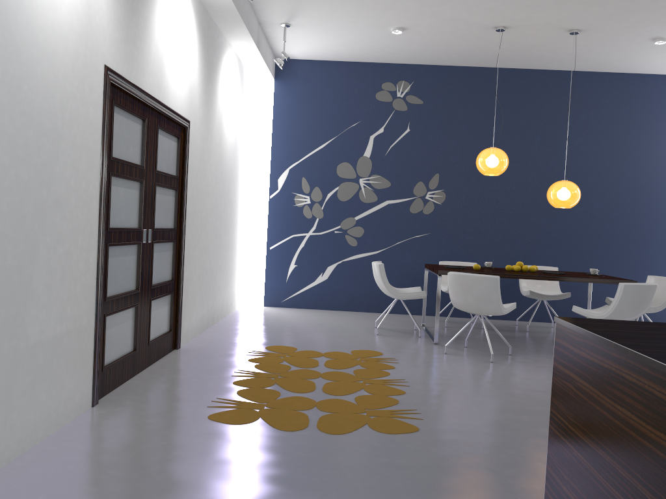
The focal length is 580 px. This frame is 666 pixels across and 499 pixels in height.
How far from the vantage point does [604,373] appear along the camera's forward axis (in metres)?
1.83

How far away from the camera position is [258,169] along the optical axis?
8.44 meters

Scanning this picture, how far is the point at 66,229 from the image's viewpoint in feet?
10.1

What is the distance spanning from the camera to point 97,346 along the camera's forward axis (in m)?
3.50

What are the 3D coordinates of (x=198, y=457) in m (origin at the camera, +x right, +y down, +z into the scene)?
(-0.66, 1.02, 2.83)

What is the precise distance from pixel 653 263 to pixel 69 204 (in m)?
7.63

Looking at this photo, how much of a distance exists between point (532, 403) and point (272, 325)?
3.35 meters

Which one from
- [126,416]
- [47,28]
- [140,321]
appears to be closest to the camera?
[47,28]

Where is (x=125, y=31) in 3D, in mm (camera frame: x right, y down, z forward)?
(-1330, -1401, 3703)

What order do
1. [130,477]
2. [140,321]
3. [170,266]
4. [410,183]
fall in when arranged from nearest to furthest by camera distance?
[130,477]
[140,321]
[170,266]
[410,183]

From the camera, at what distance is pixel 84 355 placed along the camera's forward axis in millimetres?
3360

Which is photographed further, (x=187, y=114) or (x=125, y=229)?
(x=187, y=114)

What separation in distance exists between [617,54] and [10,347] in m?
7.32

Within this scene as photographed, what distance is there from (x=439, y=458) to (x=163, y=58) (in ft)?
11.4

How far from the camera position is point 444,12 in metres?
6.08

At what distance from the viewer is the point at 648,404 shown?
1.56 metres

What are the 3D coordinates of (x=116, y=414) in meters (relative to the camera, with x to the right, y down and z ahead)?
(-1.27, 0.97, 3.38)

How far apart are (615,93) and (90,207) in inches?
285

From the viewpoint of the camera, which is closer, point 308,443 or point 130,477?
point 130,477

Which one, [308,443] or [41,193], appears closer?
[41,193]

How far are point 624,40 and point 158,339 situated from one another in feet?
19.9

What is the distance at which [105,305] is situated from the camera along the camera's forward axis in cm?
366

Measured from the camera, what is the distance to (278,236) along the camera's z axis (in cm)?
816
